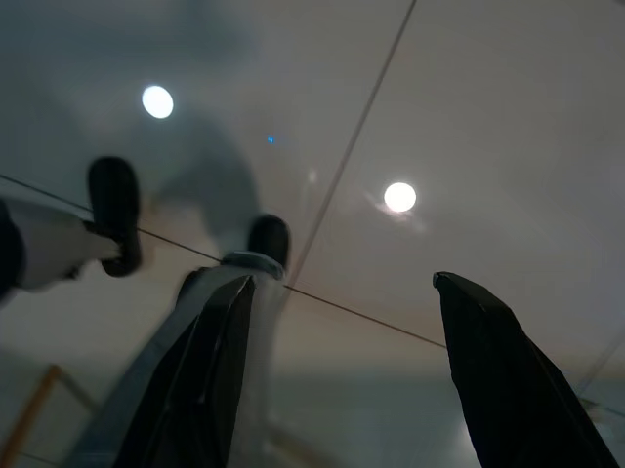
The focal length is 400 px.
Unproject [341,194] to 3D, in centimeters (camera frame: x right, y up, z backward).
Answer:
(4.8, 5.9, -66.6)

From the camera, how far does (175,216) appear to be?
0.67 metres

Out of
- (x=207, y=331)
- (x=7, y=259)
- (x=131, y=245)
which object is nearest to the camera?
(x=207, y=331)

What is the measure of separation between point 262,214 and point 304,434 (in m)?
0.49

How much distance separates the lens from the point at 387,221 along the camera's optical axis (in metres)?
0.68

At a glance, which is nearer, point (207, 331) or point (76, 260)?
point (207, 331)

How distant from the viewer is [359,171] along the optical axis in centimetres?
65.8

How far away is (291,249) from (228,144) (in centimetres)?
20.4

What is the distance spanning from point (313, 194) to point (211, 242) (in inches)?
7.65

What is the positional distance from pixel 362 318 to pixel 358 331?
0.03m

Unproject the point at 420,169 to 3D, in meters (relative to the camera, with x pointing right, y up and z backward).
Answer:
(0.180, 0.101, -0.662)

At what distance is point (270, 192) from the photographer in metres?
0.66

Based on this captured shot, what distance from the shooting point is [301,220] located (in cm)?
67.3

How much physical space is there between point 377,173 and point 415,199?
0.08m

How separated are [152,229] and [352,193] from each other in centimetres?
34.3

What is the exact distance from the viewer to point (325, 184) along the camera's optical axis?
66.1 centimetres

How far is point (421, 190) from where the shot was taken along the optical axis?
67.1 cm

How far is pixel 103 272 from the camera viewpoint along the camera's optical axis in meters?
0.67

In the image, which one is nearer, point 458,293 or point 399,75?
point 458,293

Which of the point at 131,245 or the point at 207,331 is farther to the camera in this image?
the point at 131,245

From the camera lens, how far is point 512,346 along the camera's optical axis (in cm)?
7.9

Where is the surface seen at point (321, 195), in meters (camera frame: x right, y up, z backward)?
(0.015, 0.057, -0.665)

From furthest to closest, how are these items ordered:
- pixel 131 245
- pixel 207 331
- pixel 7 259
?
pixel 131 245 → pixel 7 259 → pixel 207 331
